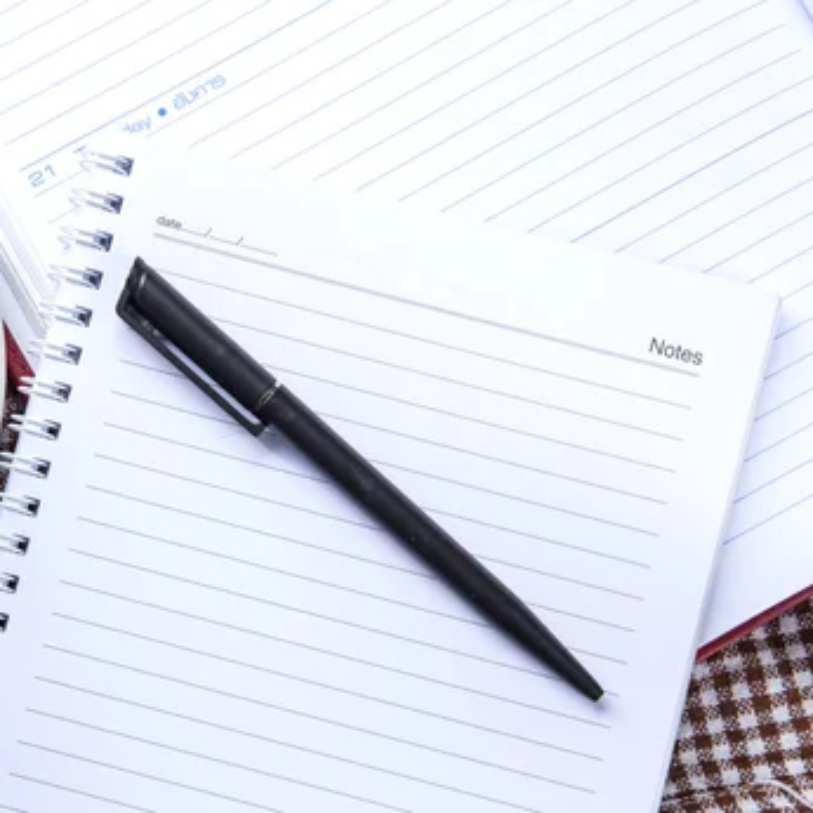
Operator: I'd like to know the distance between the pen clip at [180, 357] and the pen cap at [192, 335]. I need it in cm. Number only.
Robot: 0.7
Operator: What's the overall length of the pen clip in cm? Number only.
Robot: 4.4
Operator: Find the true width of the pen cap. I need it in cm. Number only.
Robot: 1.0
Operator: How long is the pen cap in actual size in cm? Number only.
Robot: 4.1
